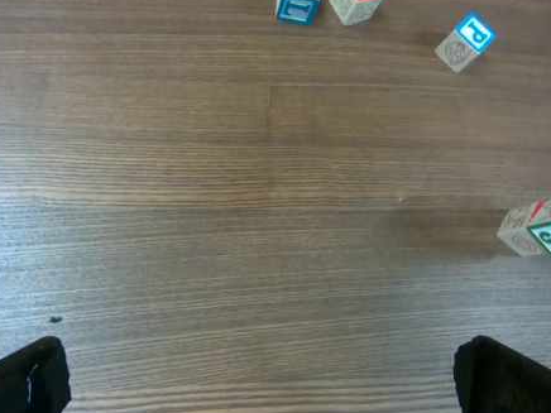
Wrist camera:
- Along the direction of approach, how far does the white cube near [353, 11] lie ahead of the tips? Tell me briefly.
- Something like 30.8 cm.
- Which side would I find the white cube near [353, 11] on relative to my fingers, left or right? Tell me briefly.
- Right, no doubt.
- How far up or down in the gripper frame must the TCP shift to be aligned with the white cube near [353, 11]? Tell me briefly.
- Should be 7.3 cm up.
